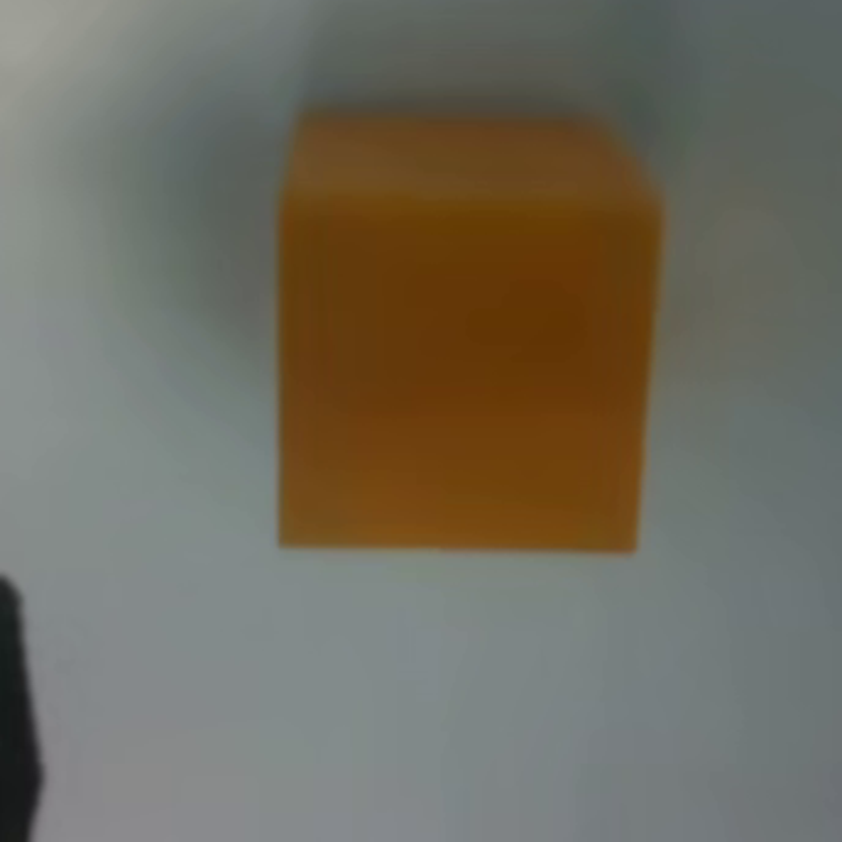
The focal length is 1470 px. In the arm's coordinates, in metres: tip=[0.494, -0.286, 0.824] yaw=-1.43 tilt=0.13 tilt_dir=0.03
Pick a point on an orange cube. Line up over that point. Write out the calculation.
Orange cube: at (468, 260)
Where the gripper would land: (449, 472)
Gap right in the image: about 0.002 m
Gap up in the image: about 0.023 m
Image right, in the arm's axes = (cos(yaw), sin(yaw)) = (cos(-1.43), sin(-1.43)) = (0.140, -0.990)
Image up, in the arm's axes = (-sin(yaw), cos(yaw)) = (0.990, 0.140)
Move = gap right * image right + gap up * image up = 0.002 * (0.140, -0.990) + 0.023 * (0.990, 0.140) = (0.023, 0.001) m
Goal = tip + move = (0.494, -0.286) + (0.023, 0.001) = (0.517, -0.285) m
Distance to move = sqrt(0.023^2 + 0.001^2) = 0.023 m
Already lined up (within 0.02 m)? 0.023 >= 0.02, so no
